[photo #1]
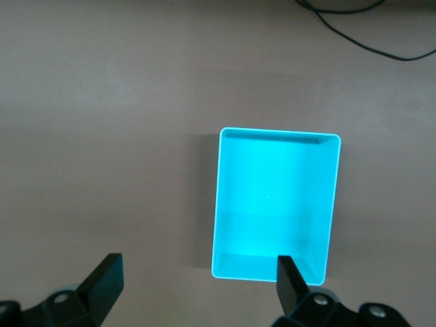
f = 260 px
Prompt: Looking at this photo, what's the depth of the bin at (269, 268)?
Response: The bin at (269, 268) has a depth from the camera of 59.8 cm.

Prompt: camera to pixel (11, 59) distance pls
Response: Measured from the camera, pixel (11, 59) is 62.6 cm away.

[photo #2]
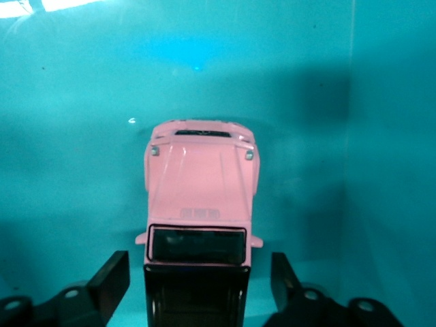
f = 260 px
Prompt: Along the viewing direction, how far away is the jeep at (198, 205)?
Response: The camera is separated from the jeep at (198, 205) by 10.9 cm.

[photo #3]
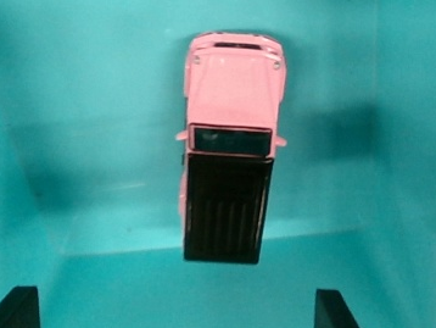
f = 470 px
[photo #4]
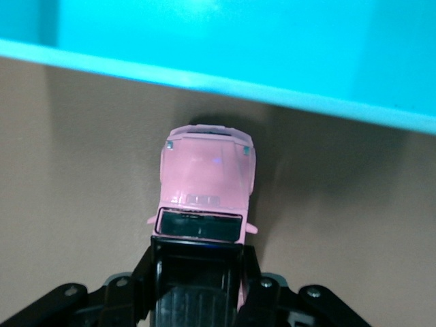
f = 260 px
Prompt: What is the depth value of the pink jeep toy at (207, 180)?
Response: The distance between the lens and the pink jeep toy at (207, 180) is 13.6 cm.

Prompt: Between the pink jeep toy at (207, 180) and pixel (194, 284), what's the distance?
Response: The distance from the pink jeep toy at (207, 180) to pixel (194, 284) is 5.2 cm.

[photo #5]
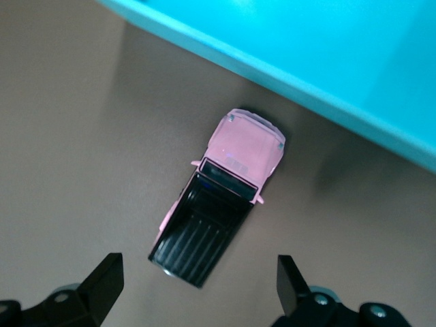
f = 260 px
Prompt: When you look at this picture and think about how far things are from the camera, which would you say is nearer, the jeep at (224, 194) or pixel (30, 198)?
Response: Of the jeep at (224, 194) and pixel (30, 198), nearest the camera position is the jeep at (224, 194).

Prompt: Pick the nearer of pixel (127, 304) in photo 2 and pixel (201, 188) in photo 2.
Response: Weighing pixel (127, 304) in photo 2 against pixel (201, 188) in photo 2 for camera distance, the nearer is pixel (201, 188) in photo 2.

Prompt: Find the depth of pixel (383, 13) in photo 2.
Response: Pixel (383, 13) in photo 2 appears at a camera distance of 10.3 cm.

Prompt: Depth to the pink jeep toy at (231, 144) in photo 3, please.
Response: From the lens, the pink jeep toy at (231, 144) in photo 3 is about 23.7 cm away.

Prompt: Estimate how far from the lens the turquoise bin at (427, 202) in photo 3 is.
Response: Relative to the camera, the turquoise bin at (427, 202) in photo 3 sits at a depth of 21.9 cm.

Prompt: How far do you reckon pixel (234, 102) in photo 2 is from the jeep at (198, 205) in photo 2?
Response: Straight-line distance, pixel (234, 102) in photo 2 to the jeep at (198, 205) in photo 2: 5.4 cm.

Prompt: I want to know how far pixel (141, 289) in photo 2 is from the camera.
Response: Along the camera's viewing axis, pixel (141, 289) in photo 2 is 17.3 cm out.

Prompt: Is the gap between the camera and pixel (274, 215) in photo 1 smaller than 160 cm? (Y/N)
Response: Y.

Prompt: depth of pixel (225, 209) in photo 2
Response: Seen from the camera, pixel (225, 209) in photo 2 lies at a depth of 11.0 cm.

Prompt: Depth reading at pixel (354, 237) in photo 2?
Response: The z-distance from the camera to pixel (354, 237) in photo 2 is 14.8 cm.

